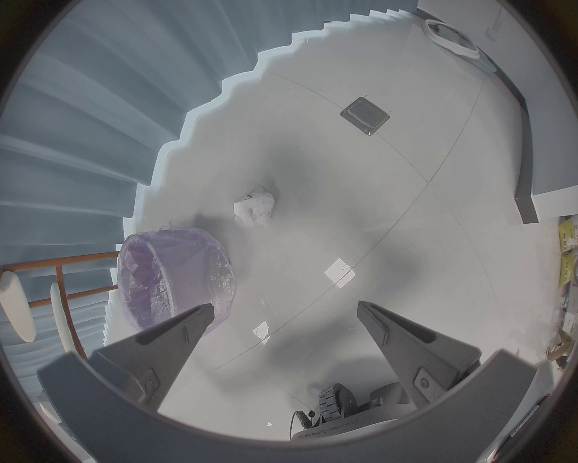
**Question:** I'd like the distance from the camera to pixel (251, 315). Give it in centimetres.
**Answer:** 43.0 cm

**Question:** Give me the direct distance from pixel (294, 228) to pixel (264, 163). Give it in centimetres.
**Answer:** 21.3 cm

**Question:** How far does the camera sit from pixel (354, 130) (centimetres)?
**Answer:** 38.5 cm

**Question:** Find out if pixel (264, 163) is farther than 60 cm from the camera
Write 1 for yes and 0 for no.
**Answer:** 0

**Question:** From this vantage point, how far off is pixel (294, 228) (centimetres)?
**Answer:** 41.3 cm

